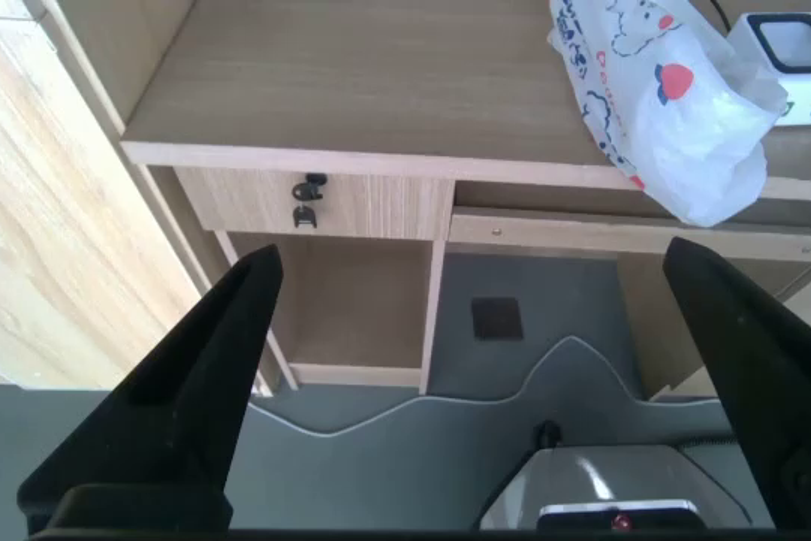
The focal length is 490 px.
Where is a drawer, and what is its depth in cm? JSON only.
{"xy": [376, 208], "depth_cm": 51.9}
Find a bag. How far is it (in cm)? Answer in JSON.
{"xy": [681, 104], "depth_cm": 35.3}
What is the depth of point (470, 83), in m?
0.513
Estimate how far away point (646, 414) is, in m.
1.011
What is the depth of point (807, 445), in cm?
8.0
